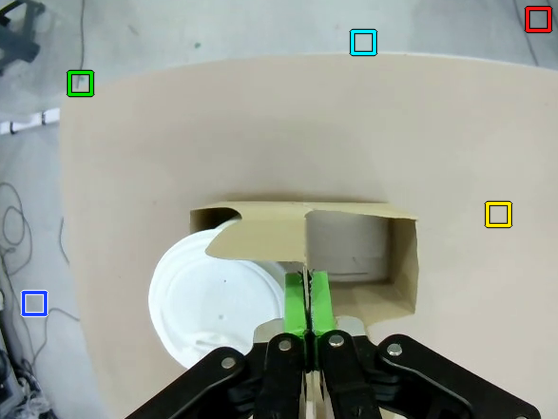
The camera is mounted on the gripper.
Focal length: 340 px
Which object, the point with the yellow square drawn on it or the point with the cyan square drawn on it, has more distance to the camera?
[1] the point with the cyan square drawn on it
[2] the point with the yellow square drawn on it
[1] the point with the cyan square drawn on it
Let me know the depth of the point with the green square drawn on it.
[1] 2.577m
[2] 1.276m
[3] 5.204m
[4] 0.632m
[2] 1.276m
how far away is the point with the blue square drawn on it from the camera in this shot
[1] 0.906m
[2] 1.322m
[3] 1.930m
[2] 1.322m
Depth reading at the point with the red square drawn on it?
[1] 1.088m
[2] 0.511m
[1] 1.088m
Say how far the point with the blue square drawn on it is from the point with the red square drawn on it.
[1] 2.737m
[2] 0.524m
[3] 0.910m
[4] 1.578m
[1] 2.737m
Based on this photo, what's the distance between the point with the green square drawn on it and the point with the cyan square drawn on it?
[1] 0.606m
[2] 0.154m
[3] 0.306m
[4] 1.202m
[4] 1.202m
